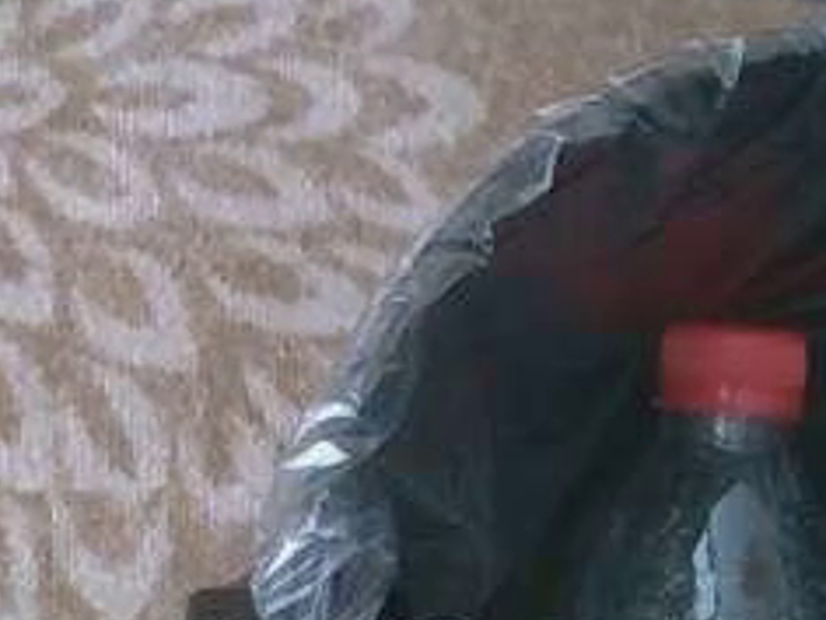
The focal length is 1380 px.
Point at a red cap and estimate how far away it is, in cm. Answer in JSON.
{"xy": [719, 366], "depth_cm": 23.9}
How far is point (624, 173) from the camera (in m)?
0.21
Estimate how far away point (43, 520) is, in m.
0.46
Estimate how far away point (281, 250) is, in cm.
51.6
